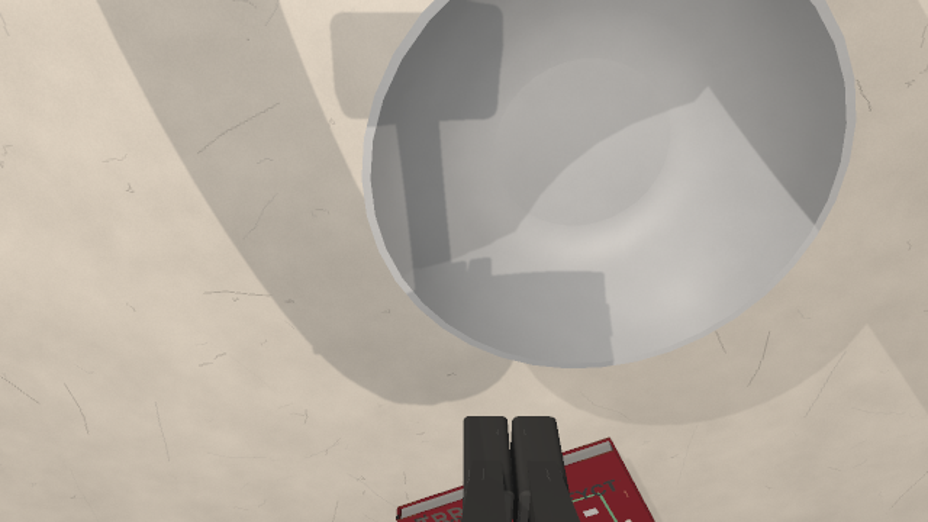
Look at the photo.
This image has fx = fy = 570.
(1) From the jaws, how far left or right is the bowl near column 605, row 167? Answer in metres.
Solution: right by 0.048
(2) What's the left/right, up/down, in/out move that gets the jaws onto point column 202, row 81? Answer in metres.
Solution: left by 0.111 / up by 0.049 / forward by 0.134
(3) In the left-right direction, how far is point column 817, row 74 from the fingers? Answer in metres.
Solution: right by 0.105
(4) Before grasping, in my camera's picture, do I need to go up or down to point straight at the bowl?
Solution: up
